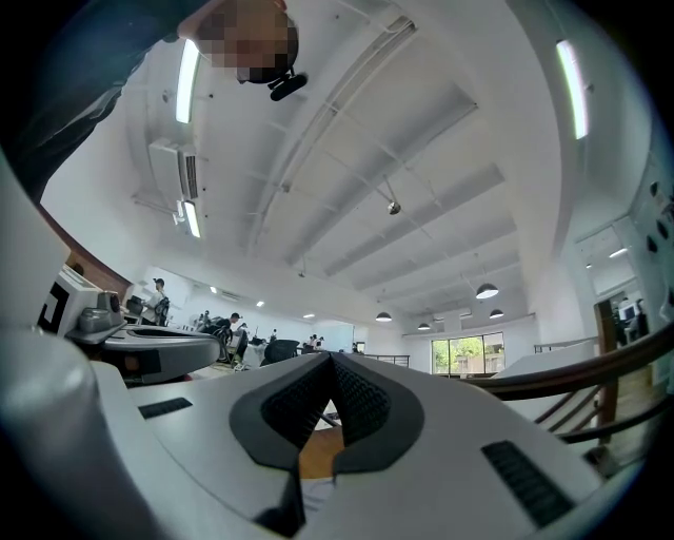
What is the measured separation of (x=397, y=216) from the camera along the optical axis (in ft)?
9.966

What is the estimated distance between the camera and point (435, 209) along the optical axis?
2666 millimetres

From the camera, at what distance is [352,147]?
188.0 centimetres

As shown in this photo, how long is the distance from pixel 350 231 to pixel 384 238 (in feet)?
2.795

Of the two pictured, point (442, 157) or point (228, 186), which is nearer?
point (442, 157)

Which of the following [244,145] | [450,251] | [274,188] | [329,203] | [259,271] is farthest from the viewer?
[259,271]

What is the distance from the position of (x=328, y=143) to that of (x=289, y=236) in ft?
7.894

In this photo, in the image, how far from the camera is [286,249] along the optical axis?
431.9 centimetres

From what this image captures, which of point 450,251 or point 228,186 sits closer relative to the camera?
point 228,186

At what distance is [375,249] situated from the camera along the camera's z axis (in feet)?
12.606

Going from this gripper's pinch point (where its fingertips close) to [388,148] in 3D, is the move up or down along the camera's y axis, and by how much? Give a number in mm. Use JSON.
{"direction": "up", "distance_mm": 1840}

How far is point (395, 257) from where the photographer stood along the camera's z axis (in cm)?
413.9

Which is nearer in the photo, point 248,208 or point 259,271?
point 248,208

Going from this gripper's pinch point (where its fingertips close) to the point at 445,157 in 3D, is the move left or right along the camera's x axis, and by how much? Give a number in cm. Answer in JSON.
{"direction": "right", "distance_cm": 171.3}

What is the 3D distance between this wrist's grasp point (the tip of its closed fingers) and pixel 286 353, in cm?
87.3

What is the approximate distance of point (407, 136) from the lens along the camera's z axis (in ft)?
5.378

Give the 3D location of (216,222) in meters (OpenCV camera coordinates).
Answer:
(-2.826, -1.288, 3.222)

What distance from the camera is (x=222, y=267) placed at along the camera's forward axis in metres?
3.988

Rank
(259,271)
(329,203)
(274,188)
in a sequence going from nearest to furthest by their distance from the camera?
(274,188) < (329,203) < (259,271)

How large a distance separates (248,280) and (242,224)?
5.502 ft

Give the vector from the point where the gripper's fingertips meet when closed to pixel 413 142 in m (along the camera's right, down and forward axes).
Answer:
(1.131, -1.908, 1.591)

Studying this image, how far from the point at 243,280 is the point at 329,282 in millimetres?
2719

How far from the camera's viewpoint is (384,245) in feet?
11.907

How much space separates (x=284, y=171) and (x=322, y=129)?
81.3 centimetres

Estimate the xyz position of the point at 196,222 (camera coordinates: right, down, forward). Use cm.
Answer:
(-252.3, -98.2, 230.3)

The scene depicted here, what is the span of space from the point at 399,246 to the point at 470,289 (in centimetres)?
331.0

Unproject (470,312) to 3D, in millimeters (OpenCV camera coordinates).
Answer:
(4773, 1307, 4428)
